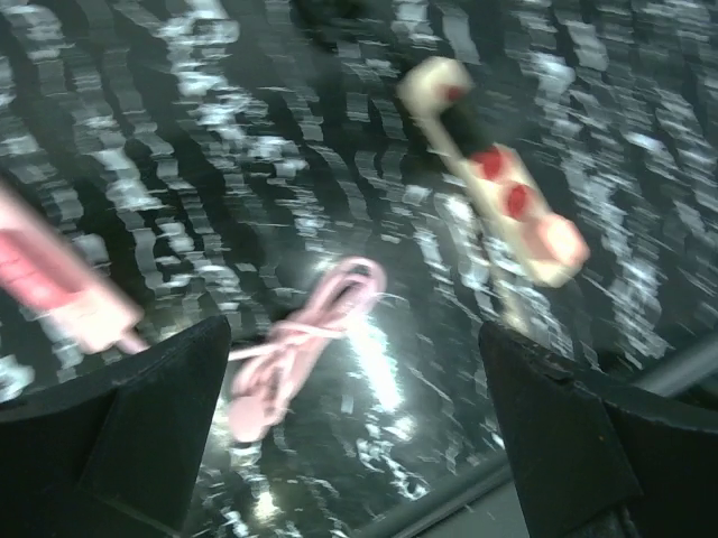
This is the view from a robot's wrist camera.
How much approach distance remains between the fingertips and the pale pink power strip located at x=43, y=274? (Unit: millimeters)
134 mm
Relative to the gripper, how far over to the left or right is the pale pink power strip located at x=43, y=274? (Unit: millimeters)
left: 246 mm
